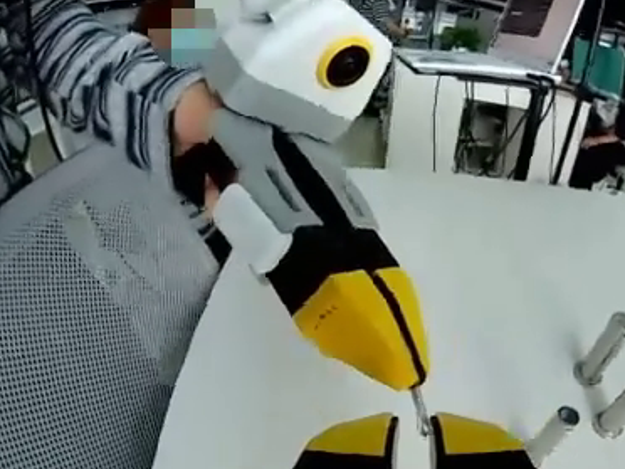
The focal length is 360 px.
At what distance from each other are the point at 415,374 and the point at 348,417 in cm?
11.4

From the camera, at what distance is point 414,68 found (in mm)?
498

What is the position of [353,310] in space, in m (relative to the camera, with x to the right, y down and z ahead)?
(0.013, 0.024, 0.111)

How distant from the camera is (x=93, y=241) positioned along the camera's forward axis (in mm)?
243

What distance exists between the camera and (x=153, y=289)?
281mm

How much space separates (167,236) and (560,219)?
474 millimetres

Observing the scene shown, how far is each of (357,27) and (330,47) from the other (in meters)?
0.015

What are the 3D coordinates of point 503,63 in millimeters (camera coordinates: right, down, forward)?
(323, -320, 521)

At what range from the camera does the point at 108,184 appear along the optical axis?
26.7 centimetres

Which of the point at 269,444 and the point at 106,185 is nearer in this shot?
the point at 269,444

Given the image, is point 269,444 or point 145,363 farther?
point 145,363

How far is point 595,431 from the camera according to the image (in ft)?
0.514

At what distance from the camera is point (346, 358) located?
11.7cm

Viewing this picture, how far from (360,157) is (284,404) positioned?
2558mm

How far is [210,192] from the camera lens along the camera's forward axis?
0.606ft

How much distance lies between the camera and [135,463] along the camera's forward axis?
199mm

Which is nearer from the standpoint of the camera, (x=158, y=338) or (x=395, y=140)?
(x=158, y=338)
